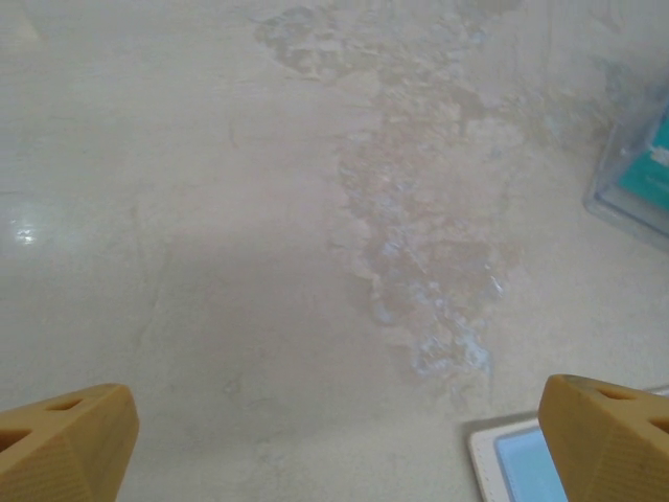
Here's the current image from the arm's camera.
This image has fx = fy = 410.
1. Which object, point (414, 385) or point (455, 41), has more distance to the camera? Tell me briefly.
Probably point (455, 41).
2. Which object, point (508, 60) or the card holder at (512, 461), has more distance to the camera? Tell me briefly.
Probably point (508, 60).
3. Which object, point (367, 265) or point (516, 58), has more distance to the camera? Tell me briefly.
Probably point (516, 58).
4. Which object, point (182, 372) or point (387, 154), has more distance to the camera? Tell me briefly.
Probably point (387, 154).
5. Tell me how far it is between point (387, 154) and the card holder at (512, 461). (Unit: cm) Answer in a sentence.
My estimate is 18.5 cm.
